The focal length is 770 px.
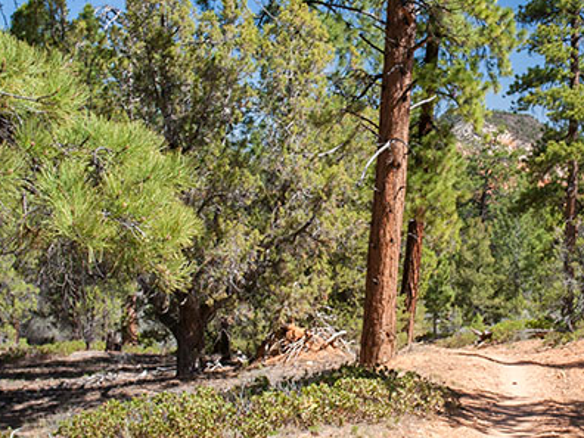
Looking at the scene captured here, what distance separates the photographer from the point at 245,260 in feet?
44.8

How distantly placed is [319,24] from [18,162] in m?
9.19

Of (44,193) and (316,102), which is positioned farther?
(316,102)

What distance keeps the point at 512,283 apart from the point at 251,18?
35.4 metres

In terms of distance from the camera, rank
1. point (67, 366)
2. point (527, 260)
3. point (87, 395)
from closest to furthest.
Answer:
point (87, 395), point (67, 366), point (527, 260)

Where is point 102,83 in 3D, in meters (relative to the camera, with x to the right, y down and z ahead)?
(-2.96, -2.24, 13.84)

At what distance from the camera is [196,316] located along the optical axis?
49.0ft

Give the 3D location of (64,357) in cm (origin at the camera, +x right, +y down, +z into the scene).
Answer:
(-663, 424, 2608)

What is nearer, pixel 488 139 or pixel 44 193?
pixel 44 193

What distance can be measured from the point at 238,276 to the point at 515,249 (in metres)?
36.2

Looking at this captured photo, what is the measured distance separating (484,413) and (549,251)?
21504 millimetres

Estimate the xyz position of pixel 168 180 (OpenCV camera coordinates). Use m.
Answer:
(-0.75, -0.25, 5.35)

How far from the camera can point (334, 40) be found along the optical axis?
1406cm

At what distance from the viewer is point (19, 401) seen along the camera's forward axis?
15.8 m

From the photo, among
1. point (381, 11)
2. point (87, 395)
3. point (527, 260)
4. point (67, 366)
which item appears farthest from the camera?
point (527, 260)

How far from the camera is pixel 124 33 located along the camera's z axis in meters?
13.8

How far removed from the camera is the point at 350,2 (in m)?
12.3

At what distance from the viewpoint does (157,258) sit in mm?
5400

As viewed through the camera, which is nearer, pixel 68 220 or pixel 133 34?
pixel 68 220

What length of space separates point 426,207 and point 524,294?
104 ft

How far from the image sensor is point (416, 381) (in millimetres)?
10751

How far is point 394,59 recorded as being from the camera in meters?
11.2

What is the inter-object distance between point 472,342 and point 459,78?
13231 millimetres
